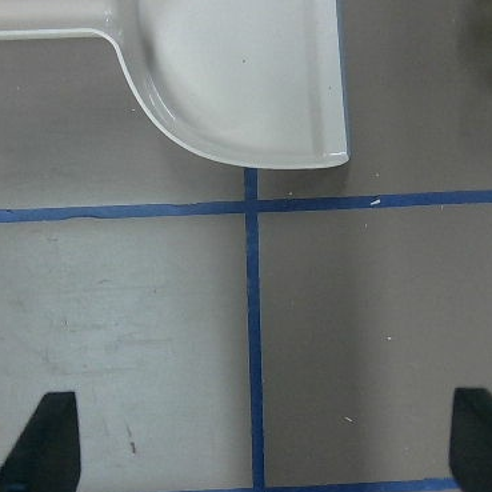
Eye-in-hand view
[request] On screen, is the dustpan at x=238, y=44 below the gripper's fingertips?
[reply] No.
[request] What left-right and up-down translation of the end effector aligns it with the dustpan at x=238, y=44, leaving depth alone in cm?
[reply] Left: 0.6 cm; up: 12.1 cm.
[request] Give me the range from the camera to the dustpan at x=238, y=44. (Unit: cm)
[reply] Roughly 46.8 cm.
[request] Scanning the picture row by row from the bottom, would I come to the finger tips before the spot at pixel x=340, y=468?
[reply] No.
